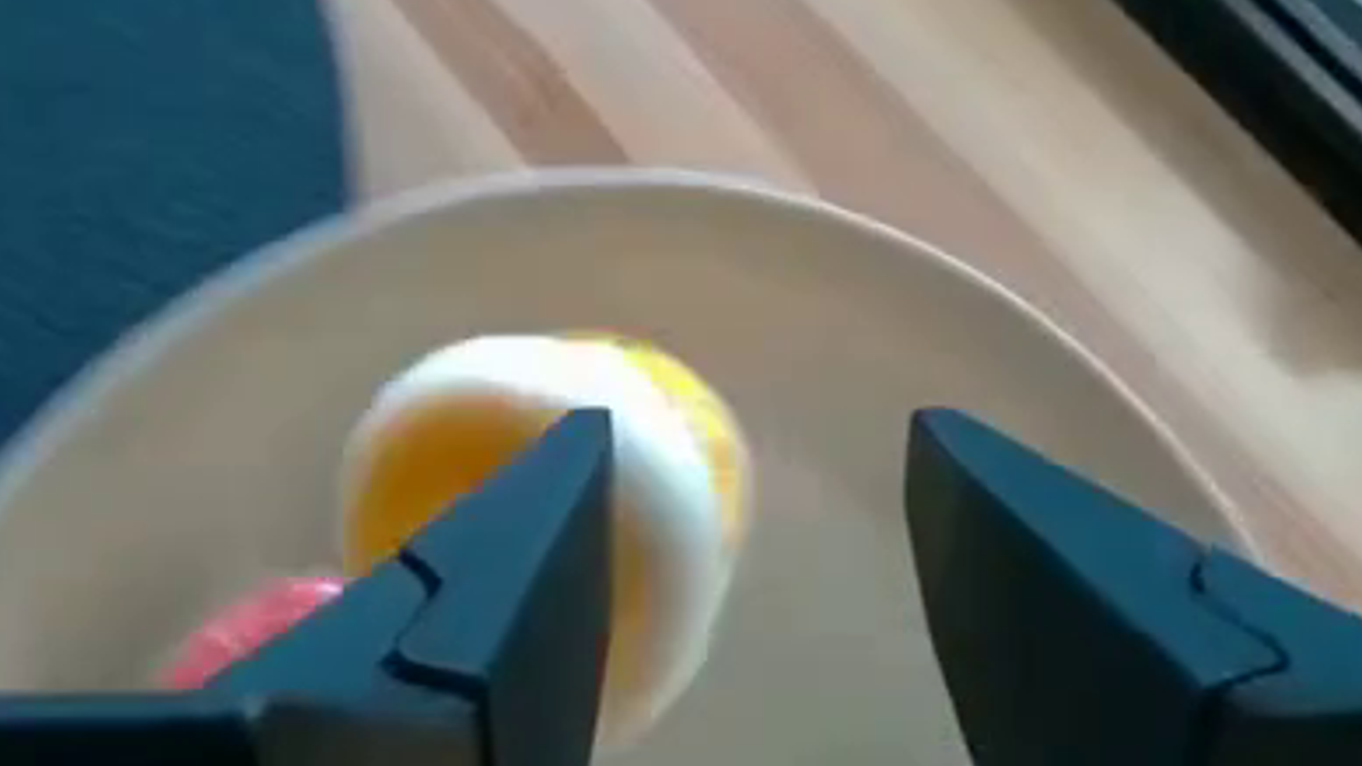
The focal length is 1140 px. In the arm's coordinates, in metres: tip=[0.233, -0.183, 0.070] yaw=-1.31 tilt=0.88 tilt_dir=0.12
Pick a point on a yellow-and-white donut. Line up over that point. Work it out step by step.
Yellow-and-white donut: at (642, 466)
Spot straight below the gripper: (708, 549)
Offset right in the image ≈ -0.009 m
Offset up in the image ≈ 0.009 m
Image right, in the arm's axes = (cos(yaw), sin(yaw)) = (cos(-1.31), sin(-1.31)) = (0.258, -0.966)
Image up, in the arm's axes = (-sin(yaw), cos(yaw)) = (0.966, 0.258)
Move = offset right · image right + offset up · image up = -0.009 · (0.258, -0.966) + 0.009 · (0.966, 0.258) = (0.006, 0.011) m
New position = tip + move = (0.233, -0.183) + (0.006, 0.011) = (0.239, -0.172) m
Length of the move = √(0.006² + 0.011²) = 0.013 m
Lined up before the move (within 0.02 m)? 0.013 < 0.02, so yes
